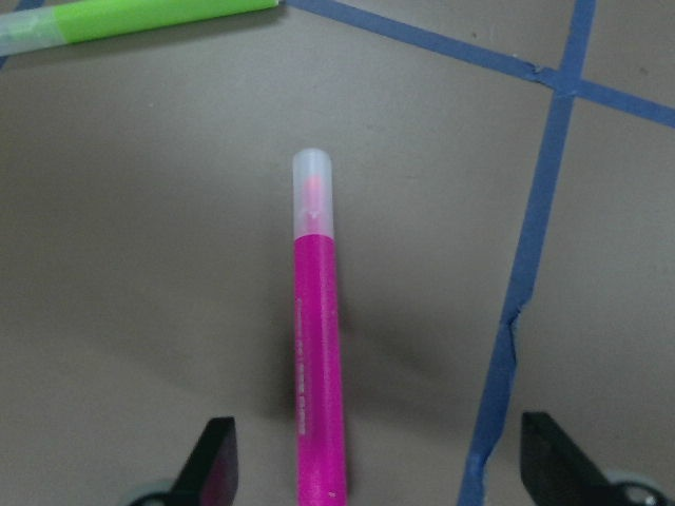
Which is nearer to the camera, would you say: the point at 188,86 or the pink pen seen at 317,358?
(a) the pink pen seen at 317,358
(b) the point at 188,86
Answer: a
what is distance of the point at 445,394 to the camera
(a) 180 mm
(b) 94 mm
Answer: a
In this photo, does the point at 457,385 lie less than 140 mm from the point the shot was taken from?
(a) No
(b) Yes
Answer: a
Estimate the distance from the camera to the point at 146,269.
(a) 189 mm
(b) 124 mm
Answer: a
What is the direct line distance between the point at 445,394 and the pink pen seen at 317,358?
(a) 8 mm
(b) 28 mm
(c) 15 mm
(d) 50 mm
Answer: d
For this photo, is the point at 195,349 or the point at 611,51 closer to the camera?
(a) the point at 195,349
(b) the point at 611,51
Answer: a
